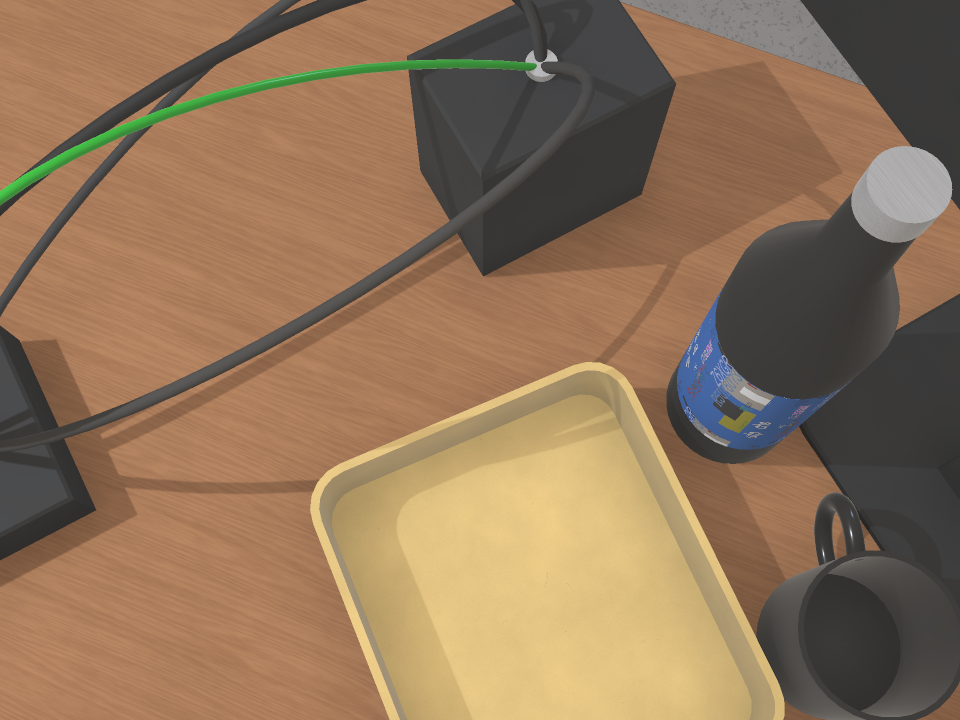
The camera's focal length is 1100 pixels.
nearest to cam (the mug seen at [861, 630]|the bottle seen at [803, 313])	the bottle
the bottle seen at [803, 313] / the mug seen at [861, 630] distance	26 cm
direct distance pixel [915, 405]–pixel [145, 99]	47 cm
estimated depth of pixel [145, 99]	51 cm
